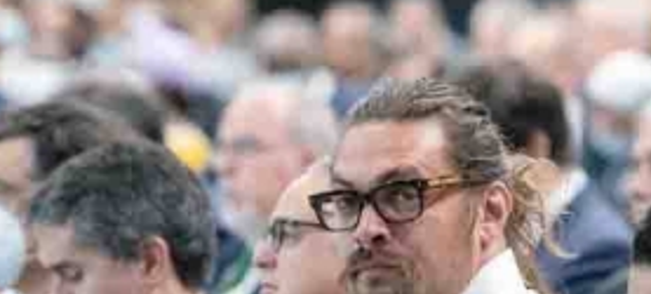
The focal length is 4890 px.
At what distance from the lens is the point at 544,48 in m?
17.8

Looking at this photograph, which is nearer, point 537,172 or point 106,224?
point 537,172

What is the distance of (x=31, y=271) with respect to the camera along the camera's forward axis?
907 cm

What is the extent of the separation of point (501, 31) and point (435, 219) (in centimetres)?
1523

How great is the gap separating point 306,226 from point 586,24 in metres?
10.0

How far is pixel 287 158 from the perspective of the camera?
11059 mm

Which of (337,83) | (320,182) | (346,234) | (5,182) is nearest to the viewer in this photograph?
(346,234)

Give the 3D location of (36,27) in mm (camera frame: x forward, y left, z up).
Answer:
(21809, 1287, 534)

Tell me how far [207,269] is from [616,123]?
236 inches

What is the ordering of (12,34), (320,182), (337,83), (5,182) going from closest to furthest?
(320,182) → (5,182) → (337,83) → (12,34)

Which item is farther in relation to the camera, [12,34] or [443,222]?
[12,34]

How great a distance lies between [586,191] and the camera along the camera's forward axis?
10.5 metres

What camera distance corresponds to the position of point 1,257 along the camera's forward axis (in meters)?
9.00

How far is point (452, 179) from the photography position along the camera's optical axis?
6.25 m

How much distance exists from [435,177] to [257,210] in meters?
4.77

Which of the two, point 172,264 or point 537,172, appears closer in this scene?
point 537,172

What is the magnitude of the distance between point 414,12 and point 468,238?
18.7 metres

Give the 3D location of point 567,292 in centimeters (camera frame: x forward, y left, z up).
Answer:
(978, -48, -29)

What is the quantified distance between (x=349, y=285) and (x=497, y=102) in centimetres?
403

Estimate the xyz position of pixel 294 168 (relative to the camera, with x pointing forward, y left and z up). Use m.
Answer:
(11.06, 0.07, -0.05)

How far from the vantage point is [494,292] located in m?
6.16

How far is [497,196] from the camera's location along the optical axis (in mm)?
6332

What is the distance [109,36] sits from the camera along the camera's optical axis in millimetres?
22449
